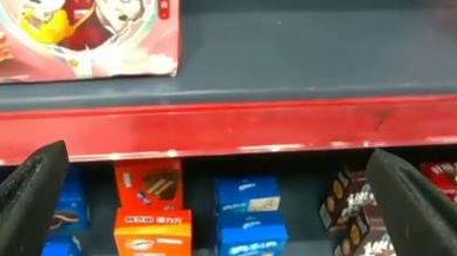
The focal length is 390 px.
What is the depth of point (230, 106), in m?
0.291
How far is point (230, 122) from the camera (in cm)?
29.5
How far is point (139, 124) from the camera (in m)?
0.289
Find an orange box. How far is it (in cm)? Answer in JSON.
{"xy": [154, 234], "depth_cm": 48.5}
